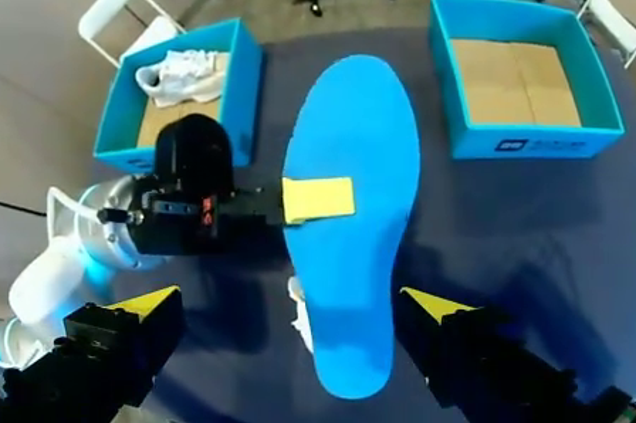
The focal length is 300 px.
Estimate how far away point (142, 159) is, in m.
0.61
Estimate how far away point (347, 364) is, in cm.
18.9
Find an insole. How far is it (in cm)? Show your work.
Pixel: (365, 127)
Edge pixels: (287, 227), (403, 227)
Apparent size = 403 − 287 = 116 px
Real size ≈ 7.2 cm
Depth = focal length × real size / apparent size = 300 × 7.2 / 116 = 18.6 cm
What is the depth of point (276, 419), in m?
0.47
